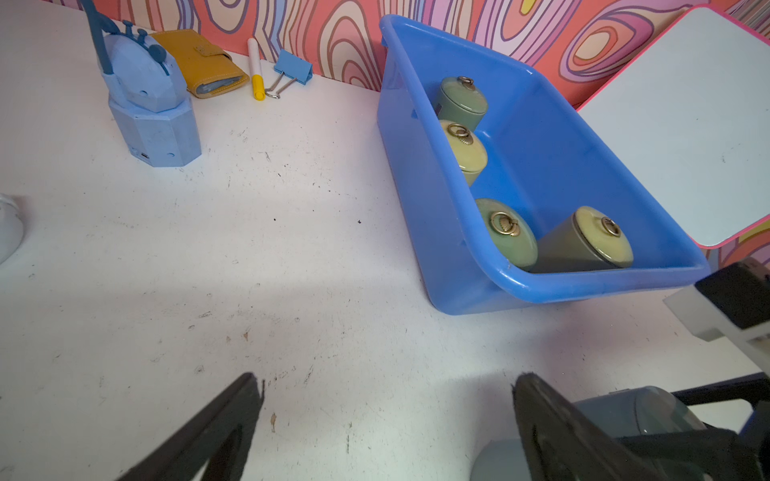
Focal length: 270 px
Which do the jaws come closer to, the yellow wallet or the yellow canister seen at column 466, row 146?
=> The yellow canister
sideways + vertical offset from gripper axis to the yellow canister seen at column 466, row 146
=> Right by 0.089 m, then up by 0.036 m
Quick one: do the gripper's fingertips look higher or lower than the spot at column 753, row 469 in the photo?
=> Higher
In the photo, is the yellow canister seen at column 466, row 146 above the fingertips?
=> Yes
